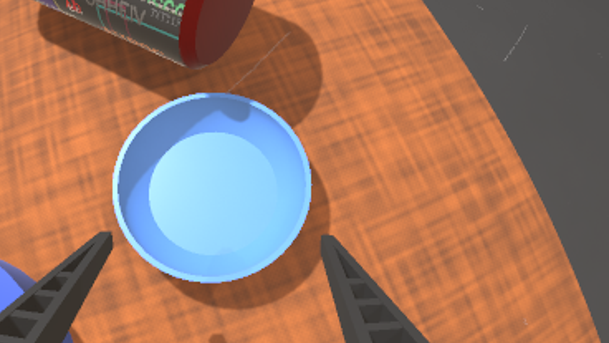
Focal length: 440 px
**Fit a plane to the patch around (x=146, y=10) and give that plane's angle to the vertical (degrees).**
26

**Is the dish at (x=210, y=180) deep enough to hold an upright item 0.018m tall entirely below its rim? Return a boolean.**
false

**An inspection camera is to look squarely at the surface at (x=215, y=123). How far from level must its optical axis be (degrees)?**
47

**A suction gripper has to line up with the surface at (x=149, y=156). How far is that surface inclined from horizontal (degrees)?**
44

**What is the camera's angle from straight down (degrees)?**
22

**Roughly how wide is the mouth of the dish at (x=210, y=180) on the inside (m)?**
0.073

